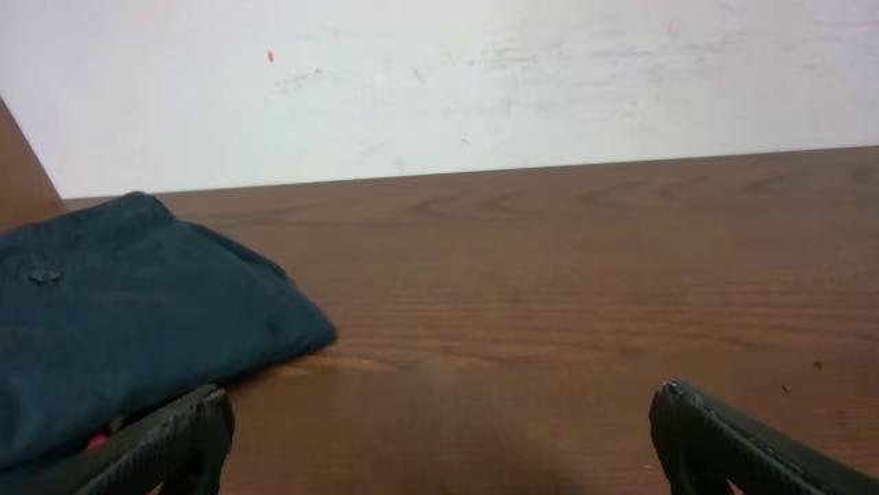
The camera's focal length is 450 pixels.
Query: What's the lateral misalignment of the navy garment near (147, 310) relative to the jaws?
Result: 211 millimetres to the left
Query: How far ahead of the fingertips is the navy garment, measured along the gripper's pointing direction?
Result: 193 millimetres
